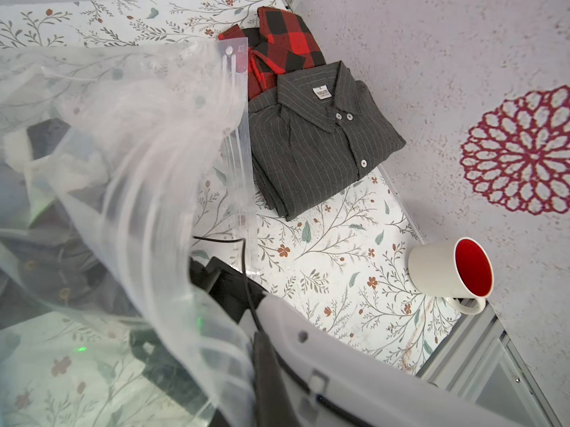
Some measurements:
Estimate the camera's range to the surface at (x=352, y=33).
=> Looks like 50.1 cm.
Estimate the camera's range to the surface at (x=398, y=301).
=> Looks like 42.9 cm.
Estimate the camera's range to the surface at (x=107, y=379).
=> Looks like 22.9 cm.
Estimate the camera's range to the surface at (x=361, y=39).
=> Looks like 49.3 cm.
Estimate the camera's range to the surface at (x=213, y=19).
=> Looks like 40.0 cm.
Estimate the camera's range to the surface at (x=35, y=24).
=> Looks like 27.8 cm.
